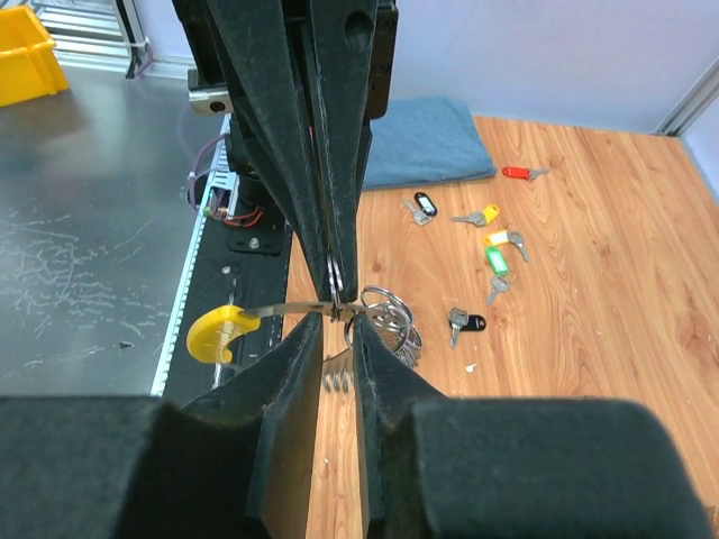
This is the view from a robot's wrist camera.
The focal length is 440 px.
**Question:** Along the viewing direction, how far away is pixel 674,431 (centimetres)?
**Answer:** 50.9cm.

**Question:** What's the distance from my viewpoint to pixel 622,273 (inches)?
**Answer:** 24.8in.

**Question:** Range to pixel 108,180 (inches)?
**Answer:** 24.0in.

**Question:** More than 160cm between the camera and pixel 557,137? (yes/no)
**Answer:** No.

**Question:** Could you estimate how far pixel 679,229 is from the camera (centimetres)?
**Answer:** 69.5cm.

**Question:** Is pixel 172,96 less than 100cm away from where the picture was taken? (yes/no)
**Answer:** Yes.

